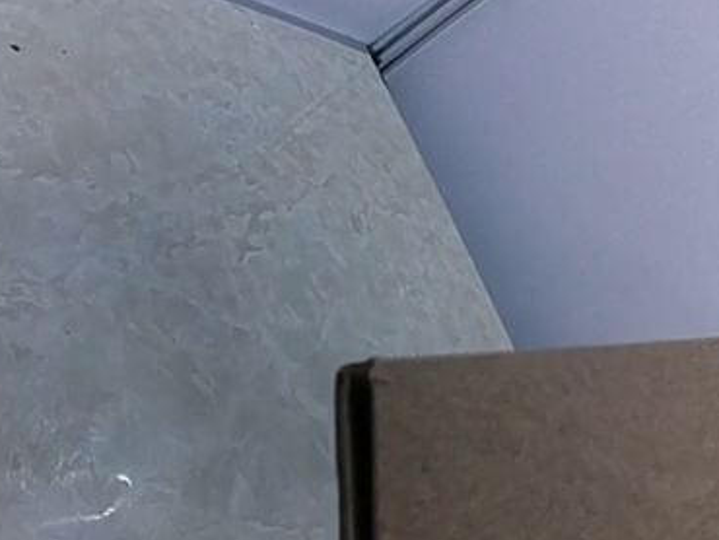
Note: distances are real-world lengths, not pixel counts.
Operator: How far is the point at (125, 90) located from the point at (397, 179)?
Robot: I'd say 30.0 cm.
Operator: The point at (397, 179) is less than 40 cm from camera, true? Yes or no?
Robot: no
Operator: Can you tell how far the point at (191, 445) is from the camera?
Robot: Its depth is about 33.2 cm.
